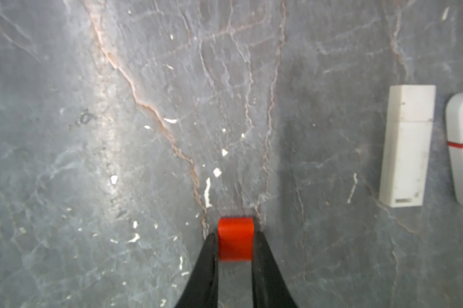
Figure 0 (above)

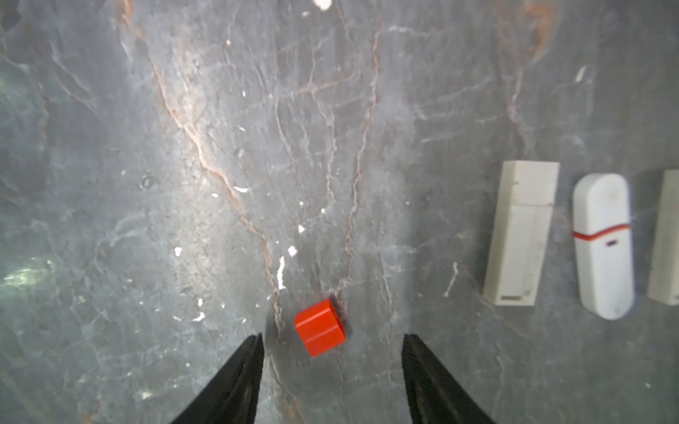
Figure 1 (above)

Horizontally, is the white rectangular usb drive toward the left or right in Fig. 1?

right

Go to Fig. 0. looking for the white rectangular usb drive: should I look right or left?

right

